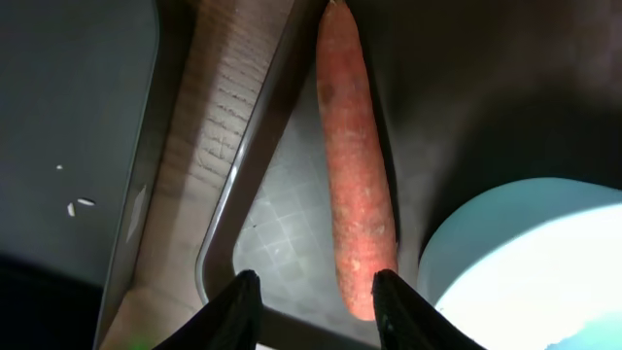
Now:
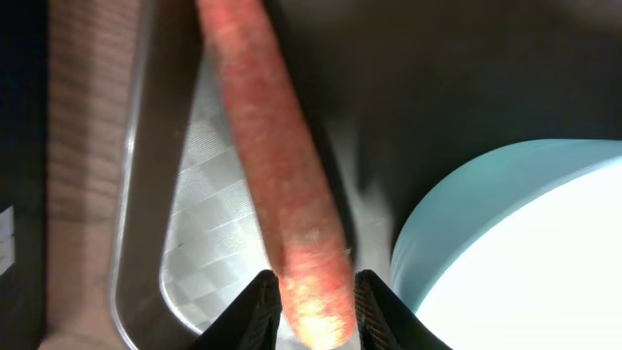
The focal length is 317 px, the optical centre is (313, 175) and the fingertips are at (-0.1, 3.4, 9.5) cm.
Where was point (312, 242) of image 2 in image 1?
[379, 235]
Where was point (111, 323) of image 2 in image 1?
[196, 282]
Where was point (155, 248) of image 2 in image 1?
[237, 227]
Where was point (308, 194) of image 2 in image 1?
[381, 199]
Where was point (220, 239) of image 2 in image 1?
[288, 225]
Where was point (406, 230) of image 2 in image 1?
[435, 238]
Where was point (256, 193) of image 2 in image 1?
[341, 195]
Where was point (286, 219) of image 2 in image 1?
[363, 216]
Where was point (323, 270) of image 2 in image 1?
[382, 257]
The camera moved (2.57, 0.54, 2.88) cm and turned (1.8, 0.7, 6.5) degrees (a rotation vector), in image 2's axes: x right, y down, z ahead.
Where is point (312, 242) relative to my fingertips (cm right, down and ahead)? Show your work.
Same point in image 1: (379, 235)
Lens distortion: small
Without the rotation = (379, 235) rotated by (-1.8, -0.7, -6.5) degrees = (382, 237)
Parallax in x = 382 - 312 = 70 px
Pixels from centre = 382 - 313 = 69 px
Depth = (focal length * move right - pixels from centre * move ahead) / parallax = (317 * 2.57 - 69 * 2.88) / 70 = (814.69 - 198.72) / 70 = 615.97 / 70 = 8.8 cm
Right of the camera = (x - centre x) * depth / focal length = (312 - 313) * 8.8 / 317 = 0.0 cm
Down from the camera = (y - centre y) * depth / focal length = (242 - 175) * 8.8 / 317 = 1.9 cm
From the fingertips = (right, down, depth) - fingertips = (0.0, 1.9, 8.8) - (-0.1, 3.4, 9.5) = (0.1, -1.5, -0.7) cm
Between the fingers? maybe
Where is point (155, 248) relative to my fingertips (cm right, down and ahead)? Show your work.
Same point in image 1: (237, 227)
Lens distortion: small
Without the rotation = (237, 227) rotated by (-1.8, -0.7, -6.5) degrees = (239, 246)
Parallax in x = 239 - 155 = 84 px
Pixels from centre = 239 - 313 = -74 px
Depth = (focal length * move right - pixels from centre * move ahead) / parallax = (317 * 2.57 - (-74) * 2.88) / 84 = (814.69 - (-213.12)) / 84 = 1027.81 / 84 = 12.2 cm
Right of the camera = (x - centre x) * depth / focal length = (155 - 313) * 12.2 / 317 = -6.1 cm
Down from the camera = (y - centre y) * depth / focal length = (248 - 175) * 12.2 / 317 = 2.8 cm
From the fingertips = (right, down, depth) - fingertips = (-6.1, 2.8, 12.2) - (-0.1, 3.4, 9.5) = (-6.0, -0.6, 2.7) cm
Between the fingers? no
